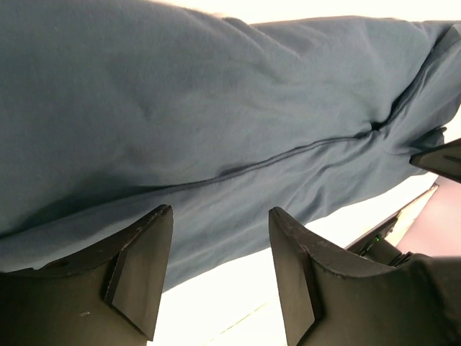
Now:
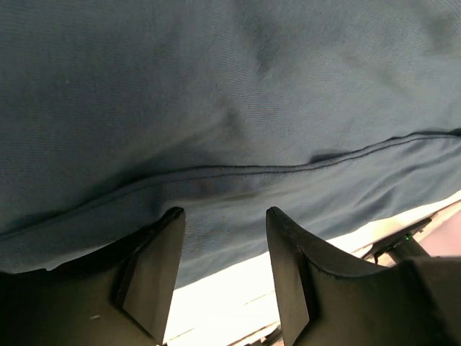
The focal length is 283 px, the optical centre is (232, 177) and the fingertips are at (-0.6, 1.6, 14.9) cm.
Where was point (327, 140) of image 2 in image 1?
[230, 156]
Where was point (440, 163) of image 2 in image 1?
[349, 162]
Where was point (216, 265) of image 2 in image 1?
[172, 282]
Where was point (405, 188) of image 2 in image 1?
[332, 187]
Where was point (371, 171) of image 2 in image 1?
[290, 177]
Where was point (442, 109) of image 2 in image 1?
[333, 119]
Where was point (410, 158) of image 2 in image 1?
[320, 160]
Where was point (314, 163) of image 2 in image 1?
[223, 176]
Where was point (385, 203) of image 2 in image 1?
[318, 203]
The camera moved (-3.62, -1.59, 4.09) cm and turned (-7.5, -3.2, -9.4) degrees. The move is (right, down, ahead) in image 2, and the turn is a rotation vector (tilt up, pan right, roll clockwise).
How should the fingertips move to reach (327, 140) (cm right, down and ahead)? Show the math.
Same point in image 1: (230, 156)
Lens distortion: small
With the camera's turn undone = (230, 156) rotated by (7.5, 3.2, 9.4) degrees = (252, 120)
Parallax in x = 252 - 327 = -75 px
Pixels from centre = 252 - 232 = 20 px
Depth = (focal length * move right - pixels from centre * move ahead) / parallax = (283 * (-3.62) - 20 * 4.09) / (-75) = (-1024.46 - 81.8) / (-75) = -1106.26 / (-75) = 14.8 cm
Right of the camera = (x - centre x) * depth / focal length = (327 - 232) * 14.8 / 283 = 5.0 cm
Down from the camera = (y - centre y) * depth / focal length = (140 - 177) * 14.8 / 283 = -1.9 cm
Offset = (right, down, depth) - fingertips = (5.0, -1.9, 14.8) - (-0.6, 1.6, 14.9) = (5.6, -3.5, -0.1) cm
Between the fingers? no
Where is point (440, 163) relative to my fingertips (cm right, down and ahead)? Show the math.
Same point in image 1: (349, 162)
Lens distortion: small
With the camera's turn undone = (349, 162) rotated by (7.5, 3.2, 9.4) degrees = (373, 145)
Parallax in x = 373 - 440 = -67 px
Pixels from centre = 373 - 232 = 141 px
Depth = (focal length * move right - pixels from centre * move ahead) / parallax = (283 * (-3.62) - 141 * 4.09) / (-67) = (-1024.46 - 576.69) / (-67) = -1601.15 / (-67) = 23.9 cm
Right of the camera: about 17.8 cm
Down from the camera: about -1.1 cm
Offset = (right, down, depth) - fingertips = (17.8, -1.1, 23.9) - (-0.6, 1.6, 14.9) = (18.4, -2.7, 9.0) cm
Between the fingers? no
